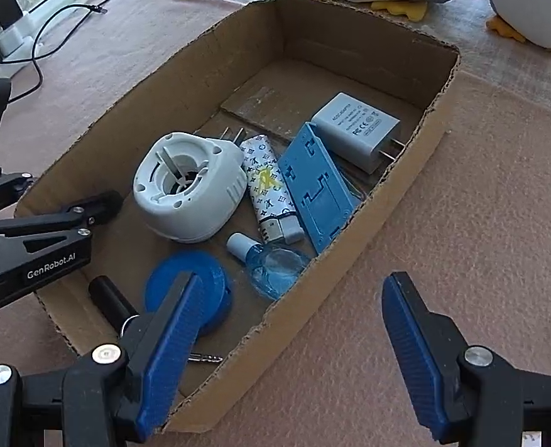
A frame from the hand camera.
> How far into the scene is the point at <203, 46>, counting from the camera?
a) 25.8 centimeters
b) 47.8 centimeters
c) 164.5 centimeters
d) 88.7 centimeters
a
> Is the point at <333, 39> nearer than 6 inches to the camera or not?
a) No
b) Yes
a
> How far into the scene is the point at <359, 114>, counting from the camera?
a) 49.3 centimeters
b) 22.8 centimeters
b
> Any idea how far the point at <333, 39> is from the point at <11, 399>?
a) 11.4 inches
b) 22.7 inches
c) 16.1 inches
a
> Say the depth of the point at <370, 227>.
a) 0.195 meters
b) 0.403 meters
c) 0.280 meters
a
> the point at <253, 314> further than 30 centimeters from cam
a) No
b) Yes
a
